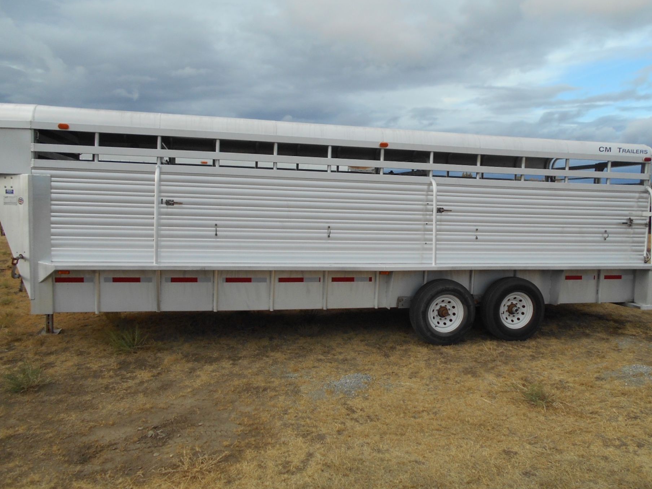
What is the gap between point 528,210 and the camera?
6902 mm

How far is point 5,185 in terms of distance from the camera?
5.67 meters

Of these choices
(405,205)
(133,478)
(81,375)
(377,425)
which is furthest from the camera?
(405,205)

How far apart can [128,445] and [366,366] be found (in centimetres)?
287

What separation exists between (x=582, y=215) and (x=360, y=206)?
3.38 meters

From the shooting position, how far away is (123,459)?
3.80 m

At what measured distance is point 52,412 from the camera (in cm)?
457

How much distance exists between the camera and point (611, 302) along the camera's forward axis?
724 centimetres

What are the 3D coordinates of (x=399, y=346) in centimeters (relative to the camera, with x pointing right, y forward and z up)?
(103, 667, -141)

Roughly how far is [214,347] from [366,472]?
3.41 m

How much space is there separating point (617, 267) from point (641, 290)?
705mm

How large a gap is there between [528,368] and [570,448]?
6.49 feet

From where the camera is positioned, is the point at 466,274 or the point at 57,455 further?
the point at 466,274

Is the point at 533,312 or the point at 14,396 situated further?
the point at 533,312

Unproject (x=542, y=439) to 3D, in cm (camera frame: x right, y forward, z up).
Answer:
(188, 416, -170)

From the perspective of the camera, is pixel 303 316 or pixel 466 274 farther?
pixel 303 316

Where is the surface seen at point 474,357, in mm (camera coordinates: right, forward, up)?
(1941, 6277, -1480)

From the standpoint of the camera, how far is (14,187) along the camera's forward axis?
5644 millimetres

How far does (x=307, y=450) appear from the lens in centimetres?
394

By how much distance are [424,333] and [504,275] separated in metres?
1.52

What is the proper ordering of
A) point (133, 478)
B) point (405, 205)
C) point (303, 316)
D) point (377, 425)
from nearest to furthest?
point (133, 478) < point (377, 425) < point (405, 205) < point (303, 316)

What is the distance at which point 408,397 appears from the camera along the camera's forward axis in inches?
197

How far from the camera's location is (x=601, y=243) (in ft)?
23.6
